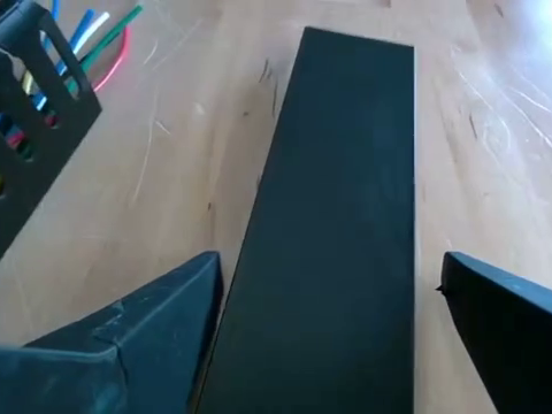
When you look at this photo, can you tell me which of the two, the surface at 498,368 or the surface at 78,22, is positioned farther away from the camera that took it? Answer in a sentence. The surface at 78,22 lies farther out.
Say the depth of the surface at 146,40. Report lengths in cm. Tell me briefly. 16.2 cm, roughly.
Depth difference? the surface at 551,59 vs. the surface at 271,227. Report lengths in cm. Answer in a sentence. The surface at 551,59 is 6.1 cm farther back.
